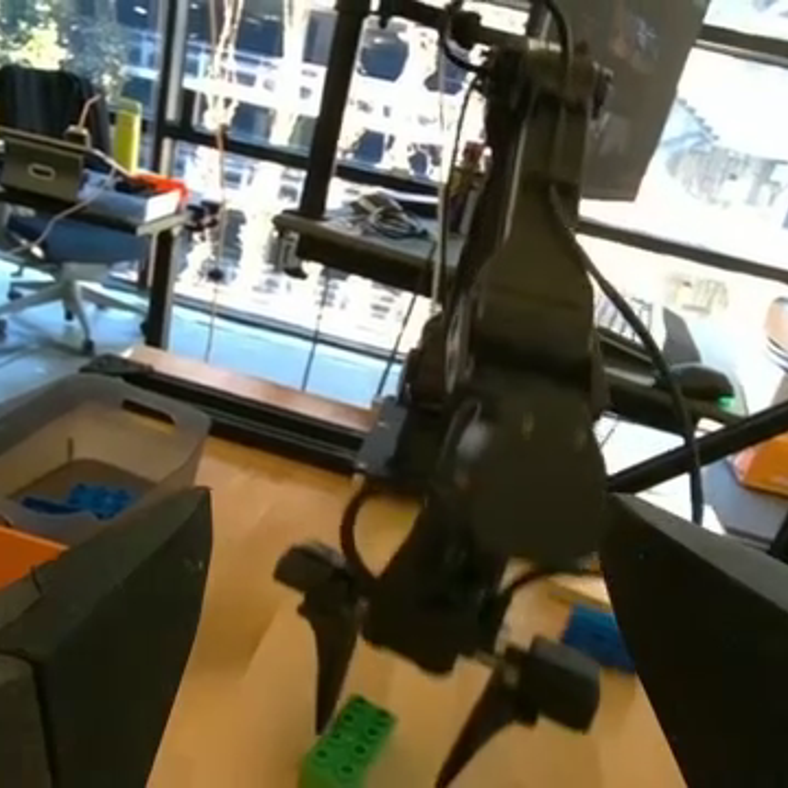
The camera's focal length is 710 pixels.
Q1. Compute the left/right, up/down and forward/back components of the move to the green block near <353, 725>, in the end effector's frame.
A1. 0.5 cm left / 26.7 cm down / 23.0 cm forward.

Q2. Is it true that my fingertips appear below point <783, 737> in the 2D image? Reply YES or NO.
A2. NO.

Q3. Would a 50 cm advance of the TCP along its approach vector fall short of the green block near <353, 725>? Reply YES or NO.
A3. NO.

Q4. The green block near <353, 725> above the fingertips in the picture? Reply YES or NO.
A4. NO.

